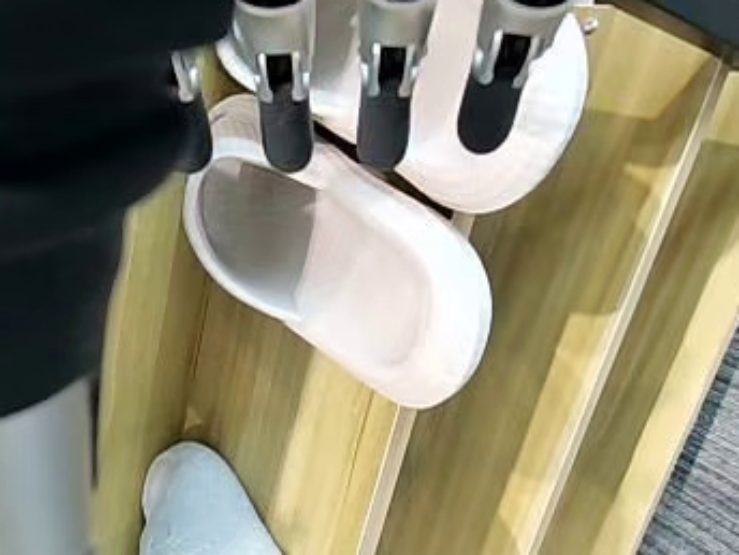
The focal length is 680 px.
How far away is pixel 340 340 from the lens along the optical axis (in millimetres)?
302

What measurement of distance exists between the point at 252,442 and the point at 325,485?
0.07 meters

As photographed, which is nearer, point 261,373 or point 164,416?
point 261,373

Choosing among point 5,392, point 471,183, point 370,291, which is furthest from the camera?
point 370,291

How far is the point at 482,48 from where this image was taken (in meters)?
0.15

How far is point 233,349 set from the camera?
425 millimetres

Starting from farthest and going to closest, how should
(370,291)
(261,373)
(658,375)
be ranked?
1. (658,375)
2. (261,373)
3. (370,291)

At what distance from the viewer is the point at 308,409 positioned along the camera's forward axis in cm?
37.0

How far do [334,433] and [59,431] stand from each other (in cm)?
31.0

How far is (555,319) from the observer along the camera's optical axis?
0.45m

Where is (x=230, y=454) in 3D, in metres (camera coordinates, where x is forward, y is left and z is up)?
(0.424, 0.089, -0.116)

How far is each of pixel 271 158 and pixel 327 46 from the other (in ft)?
0.50

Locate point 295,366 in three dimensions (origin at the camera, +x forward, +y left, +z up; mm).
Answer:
(380, 42, -51)

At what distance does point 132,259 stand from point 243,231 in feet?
0.38

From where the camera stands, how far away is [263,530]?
1.245 feet

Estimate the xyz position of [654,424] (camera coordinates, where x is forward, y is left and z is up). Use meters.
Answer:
(0.582, -0.225, -0.119)

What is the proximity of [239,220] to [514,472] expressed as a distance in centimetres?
26.6

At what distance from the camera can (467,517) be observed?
494 mm

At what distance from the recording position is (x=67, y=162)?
47 mm

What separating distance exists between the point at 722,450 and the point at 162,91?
2.209 feet

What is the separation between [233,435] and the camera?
1.387 feet

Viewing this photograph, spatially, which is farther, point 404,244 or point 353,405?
point 353,405

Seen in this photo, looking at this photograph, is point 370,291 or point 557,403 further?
point 557,403
